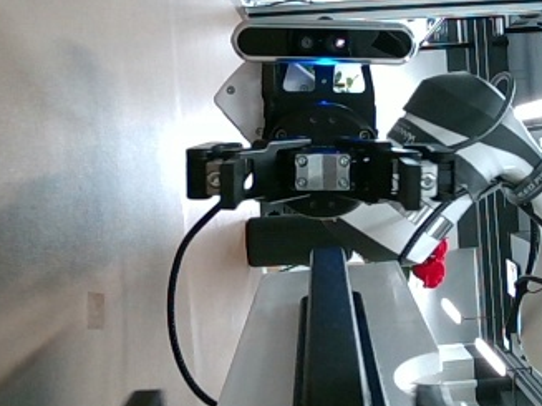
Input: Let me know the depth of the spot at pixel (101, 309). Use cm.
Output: 44.5cm
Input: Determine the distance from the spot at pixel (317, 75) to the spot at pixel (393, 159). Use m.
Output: 0.094m
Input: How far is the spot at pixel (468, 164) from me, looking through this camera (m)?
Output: 0.511m
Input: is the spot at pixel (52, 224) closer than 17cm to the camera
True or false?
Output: false
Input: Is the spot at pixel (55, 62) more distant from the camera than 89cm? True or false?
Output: false
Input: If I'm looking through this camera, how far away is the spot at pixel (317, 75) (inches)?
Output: 16.7in
